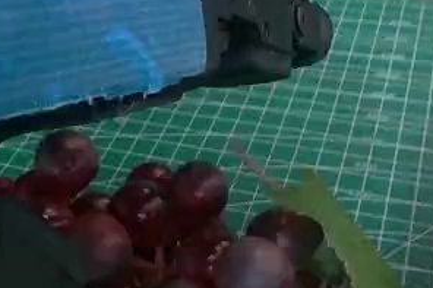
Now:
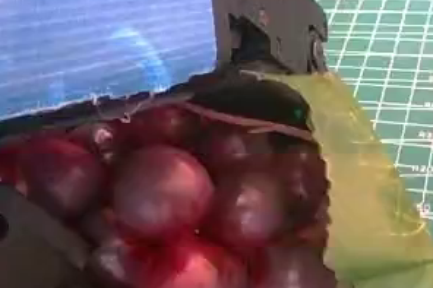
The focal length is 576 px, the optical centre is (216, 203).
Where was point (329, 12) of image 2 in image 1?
hidden
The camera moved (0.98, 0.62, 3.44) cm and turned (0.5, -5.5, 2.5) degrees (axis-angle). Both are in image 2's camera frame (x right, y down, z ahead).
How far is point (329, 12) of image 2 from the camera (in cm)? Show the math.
Match in image 1: hidden, so can't triangulate
Depth ~ 25.3 cm
